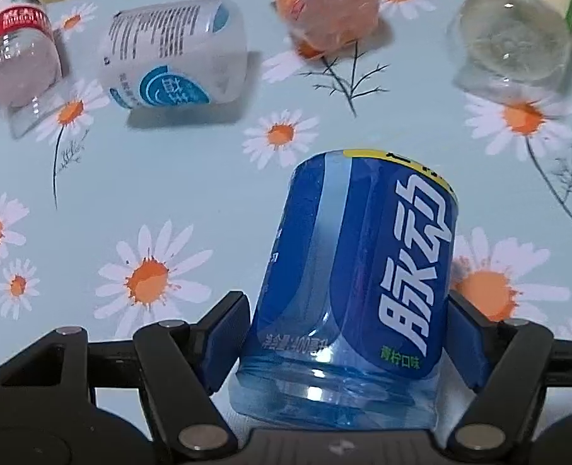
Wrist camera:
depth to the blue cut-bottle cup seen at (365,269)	0.116 metres
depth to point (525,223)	0.191 metres
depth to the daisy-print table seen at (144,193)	0.245 metres
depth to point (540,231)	0.187 metres
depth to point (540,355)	0.076 metres
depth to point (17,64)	0.269 metres
